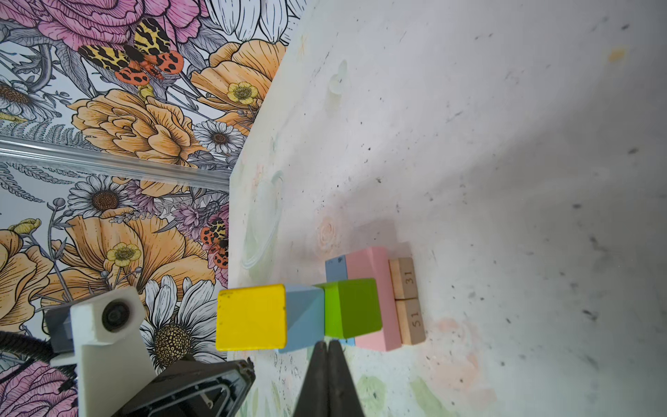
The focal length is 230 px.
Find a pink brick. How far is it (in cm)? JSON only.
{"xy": [369, 261], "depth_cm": 15.4}
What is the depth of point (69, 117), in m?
0.50
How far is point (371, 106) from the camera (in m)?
0.21
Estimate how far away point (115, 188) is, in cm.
63.4
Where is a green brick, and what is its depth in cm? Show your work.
Pixel: (353, 317)
Endpoints: (324, 312), (378, 302)
Apparent span = √((378 - 324)² + (312 - 302)²) = 55 px
True span ≈ 3.3 cm
Distance = focal length · true span / apparent span = 230 · 3.3 / 55 = 13.8 cm
